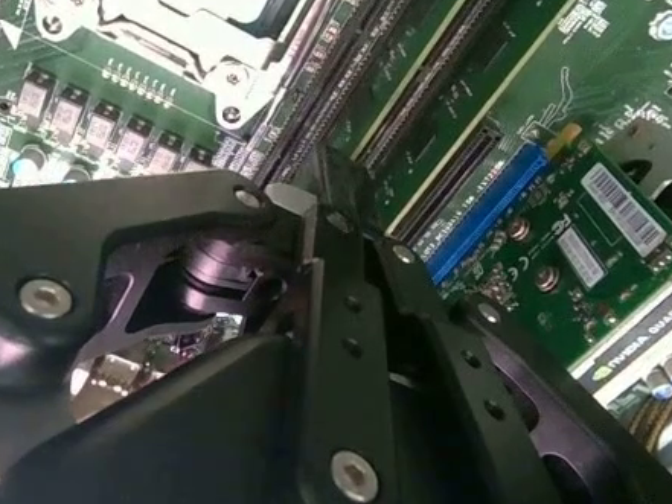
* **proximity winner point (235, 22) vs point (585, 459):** point (585, 459)
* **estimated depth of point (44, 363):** 7 cm
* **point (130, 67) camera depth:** 17 cm
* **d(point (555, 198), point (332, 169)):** 6 cm
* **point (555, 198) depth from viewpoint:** 17 cm
